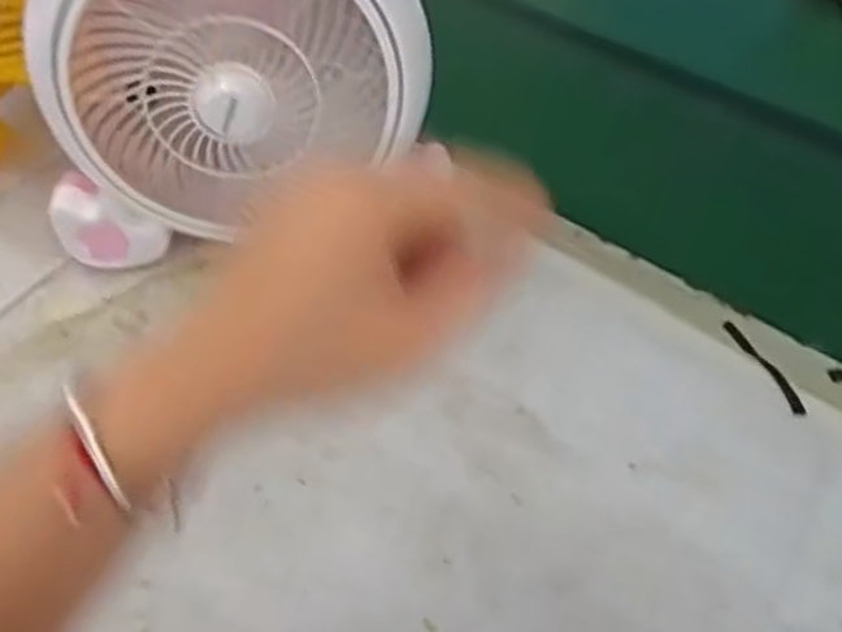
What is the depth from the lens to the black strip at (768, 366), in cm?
49.7
